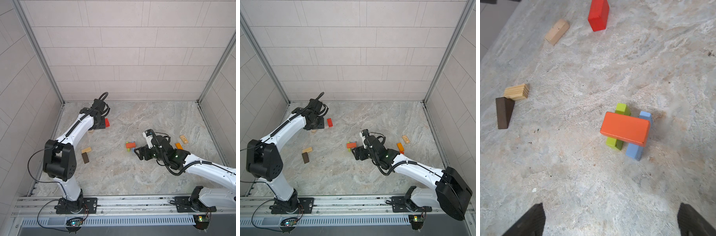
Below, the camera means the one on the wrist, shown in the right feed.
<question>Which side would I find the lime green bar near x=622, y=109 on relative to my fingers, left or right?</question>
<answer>right</answer>
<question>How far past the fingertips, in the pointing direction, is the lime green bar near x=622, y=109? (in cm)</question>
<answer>15 centimetres</answer>
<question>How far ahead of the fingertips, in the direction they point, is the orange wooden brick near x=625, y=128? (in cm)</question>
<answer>11 centimetres</answer>
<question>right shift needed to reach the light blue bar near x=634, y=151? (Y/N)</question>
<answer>Y</answer>
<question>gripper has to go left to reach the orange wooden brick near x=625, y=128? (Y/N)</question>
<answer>N</answer>
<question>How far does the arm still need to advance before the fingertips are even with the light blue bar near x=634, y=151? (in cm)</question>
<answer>10 centimetres</answer>
